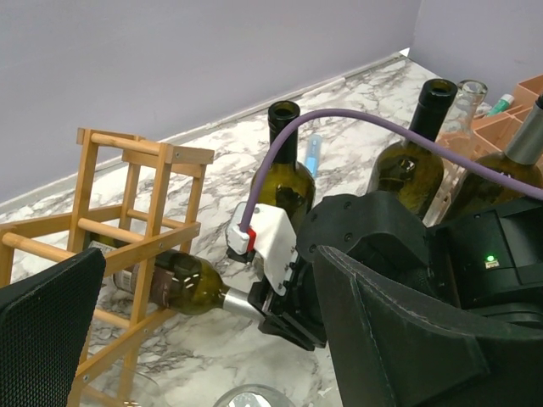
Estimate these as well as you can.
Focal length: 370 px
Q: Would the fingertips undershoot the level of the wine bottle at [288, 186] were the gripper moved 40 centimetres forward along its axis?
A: No
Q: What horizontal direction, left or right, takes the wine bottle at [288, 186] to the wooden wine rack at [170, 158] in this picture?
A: left
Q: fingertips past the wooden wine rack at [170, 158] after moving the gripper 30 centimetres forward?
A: Yes
